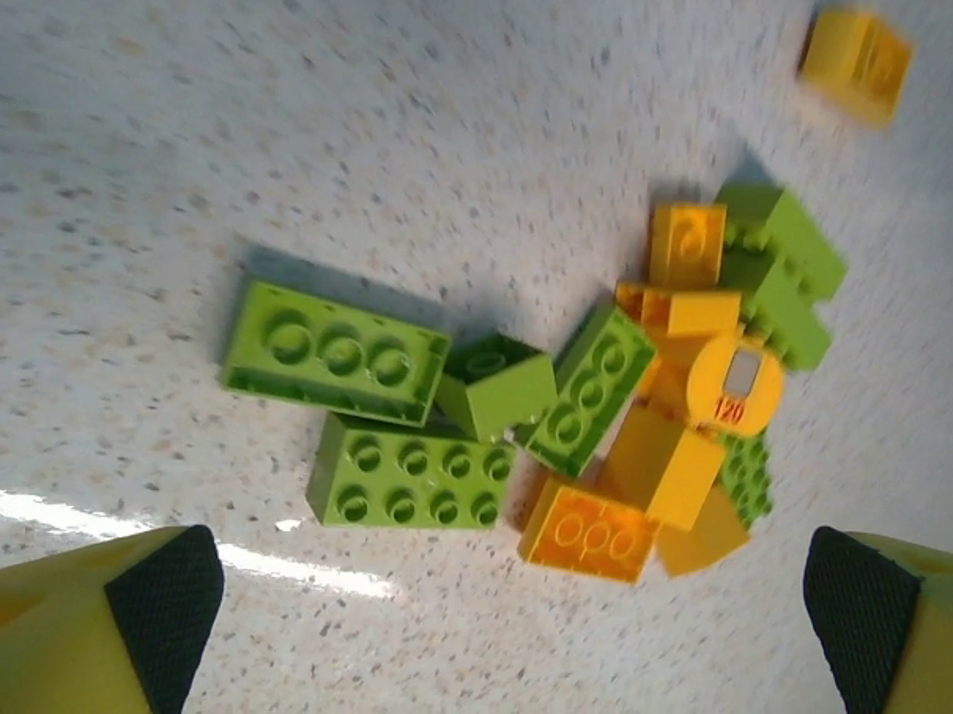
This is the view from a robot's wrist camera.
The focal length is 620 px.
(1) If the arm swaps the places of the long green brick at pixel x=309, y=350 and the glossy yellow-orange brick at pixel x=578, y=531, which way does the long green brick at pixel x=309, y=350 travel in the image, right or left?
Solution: right
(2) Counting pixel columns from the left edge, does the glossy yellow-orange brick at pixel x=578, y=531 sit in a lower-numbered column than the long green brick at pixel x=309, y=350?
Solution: no
